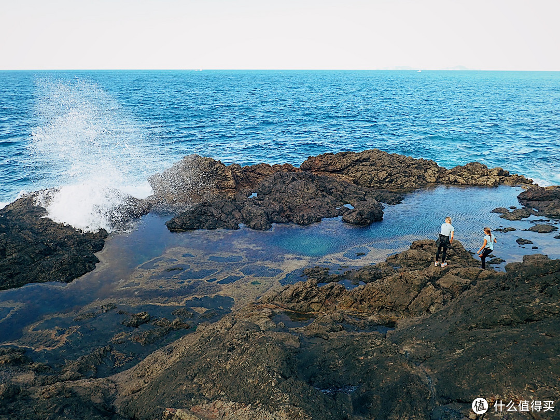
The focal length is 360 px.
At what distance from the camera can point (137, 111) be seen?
49656 mm

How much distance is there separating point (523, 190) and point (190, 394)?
22483 mm

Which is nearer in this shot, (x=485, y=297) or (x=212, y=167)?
(x=485, y=297)

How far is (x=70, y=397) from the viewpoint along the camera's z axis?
5.71 meters

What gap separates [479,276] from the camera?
9688 millimetres

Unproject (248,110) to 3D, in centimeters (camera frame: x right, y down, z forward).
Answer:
(-484, -1541, 5519)

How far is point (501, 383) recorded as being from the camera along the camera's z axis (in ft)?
16.0

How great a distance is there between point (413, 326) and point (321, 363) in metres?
2.74

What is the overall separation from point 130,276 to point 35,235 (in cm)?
495

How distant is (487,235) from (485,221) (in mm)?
5884

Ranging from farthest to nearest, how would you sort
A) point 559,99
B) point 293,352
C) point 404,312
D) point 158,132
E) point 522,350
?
point 559,99
point 158,132
point 404,312
point 293,352
point 522,350

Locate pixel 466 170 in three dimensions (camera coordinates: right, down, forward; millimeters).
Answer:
(11928, -2498, 22812)

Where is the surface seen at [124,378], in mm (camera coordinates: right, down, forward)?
(-3017, 3269, 6945)

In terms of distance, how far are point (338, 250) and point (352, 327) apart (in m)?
5.74

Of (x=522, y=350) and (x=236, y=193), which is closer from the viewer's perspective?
(x=522, y=350)

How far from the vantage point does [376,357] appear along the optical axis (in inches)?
236

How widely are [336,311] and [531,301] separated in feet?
14.6

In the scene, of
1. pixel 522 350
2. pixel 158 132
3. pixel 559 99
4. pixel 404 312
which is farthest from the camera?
pixel 559 99

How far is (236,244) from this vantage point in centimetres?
1459

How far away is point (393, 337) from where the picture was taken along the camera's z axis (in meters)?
7.45

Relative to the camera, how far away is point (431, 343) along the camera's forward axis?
646 cm

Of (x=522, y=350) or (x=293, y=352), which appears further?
(x=293, y=352)

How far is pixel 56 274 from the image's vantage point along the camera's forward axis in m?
12.1
